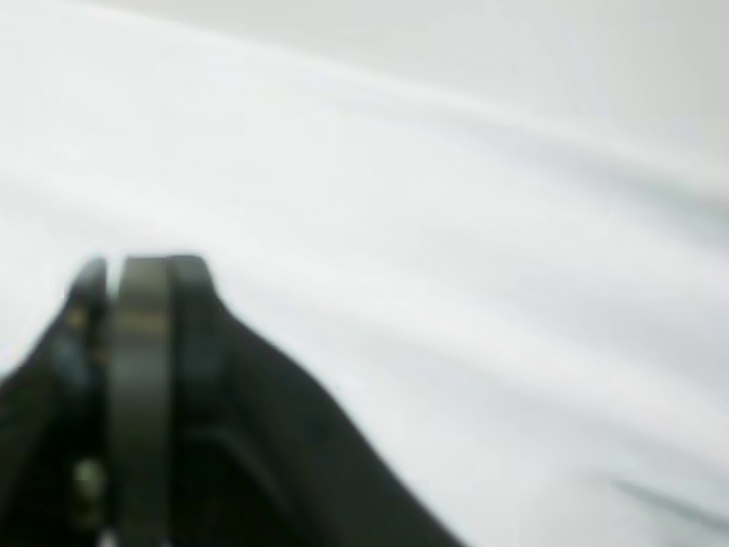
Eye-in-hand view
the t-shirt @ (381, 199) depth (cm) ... 22.1
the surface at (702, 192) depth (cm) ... 21.2
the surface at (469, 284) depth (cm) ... 21.3
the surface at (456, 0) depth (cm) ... 23.3
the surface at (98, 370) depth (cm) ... 9.0
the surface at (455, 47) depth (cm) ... 22.9
